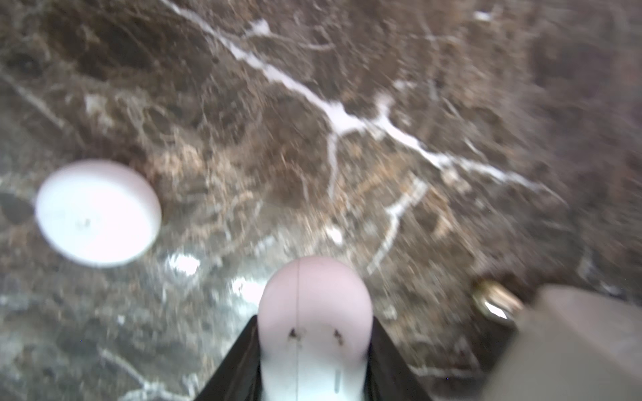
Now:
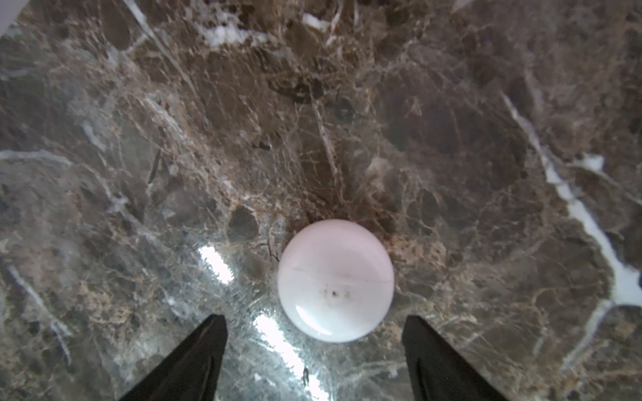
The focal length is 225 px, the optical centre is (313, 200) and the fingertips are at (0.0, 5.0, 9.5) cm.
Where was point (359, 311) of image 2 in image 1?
[119, 226]
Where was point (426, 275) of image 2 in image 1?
[194, 176]
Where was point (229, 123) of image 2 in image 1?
out of view
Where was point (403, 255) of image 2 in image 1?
[166, 168]
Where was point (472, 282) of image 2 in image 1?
[231, 165]
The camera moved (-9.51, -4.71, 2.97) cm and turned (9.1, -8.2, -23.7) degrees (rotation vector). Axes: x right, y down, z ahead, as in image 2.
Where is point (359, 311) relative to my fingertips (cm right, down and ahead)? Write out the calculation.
In image 1: (119, 226)
Lens distortion: small
With the camera's turn undone = (119, 226) rotated by (-9.1, 8.2, 23.7) degrees = (166, 190)
Parallax in x = 166 - 359 = -193 px
Pixels from centre = 166 - 313 = -147 px
Depth = (focal length * move right - pixels from centre * move ahead) / parallax = (225 * (-9.51) - (-147) * 2.97) / (-193) = (-2139.75 - (-436.59)) / (-193) = -1703.16 / (-193) = 8.8 cm
Right of the camera ≈ 1.8 cm
Down from the camera ≈ 4.1 cm
Offset = (right, down, depth) - fingertips = (1.8, 4.1, 8.8) - (0.0, 5.0, 9.5) = (1.8, -0.9, -0.7) cm
Is that point where the fingertips would close? maybe
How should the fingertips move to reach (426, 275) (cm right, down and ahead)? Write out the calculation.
In image 1: (194, 176)
Lens distortion: small
With the camera's turn undone = (194, 176) rotated by (-9.1, 8.2, 23.7) degrees = (244, 175)
Parallax in x = 244 - 426 = -182 px
Pixels from centre = 244 - 313 = -69 px
Depth = (focal length * move right - pixels from centre * move ahead) / parallax = (225 * (-9.51) - (-69) * 2.97) / (-182) = (-2139.75 - (-204.93)) / (-182) = -1934.82 / (-182) = 10.6 cm
Right of the camera ≈ 5.3 cm
Down from the camera ≈ 3.4 cm
Offset = (right, down, depth) - fingertips = (5.3, 3.4, 10.6) - (0.0, 5.0, 9.5) = (5.3, -1.6, 1.1) cm
Is that point where the fingertips would close? no
